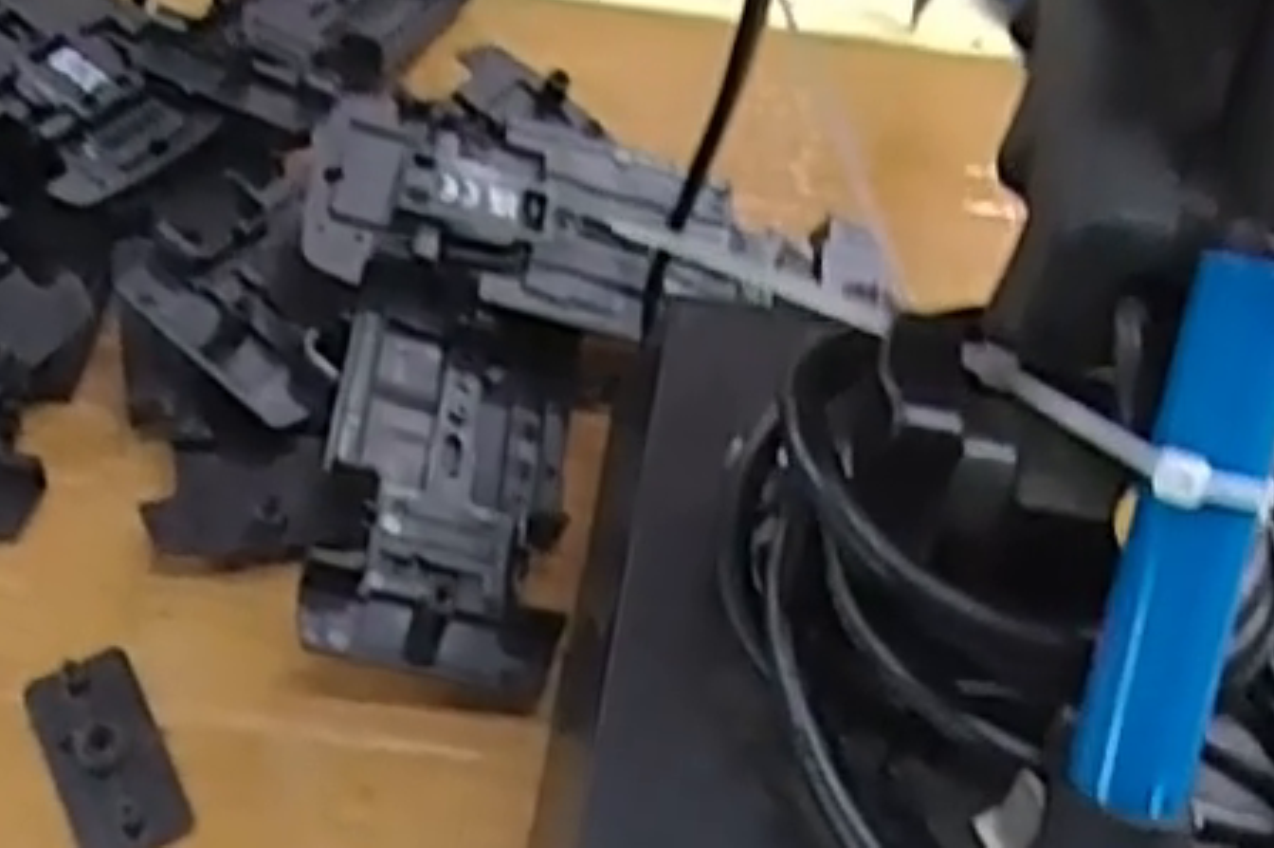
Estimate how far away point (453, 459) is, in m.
0.314
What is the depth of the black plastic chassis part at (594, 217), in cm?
35.1
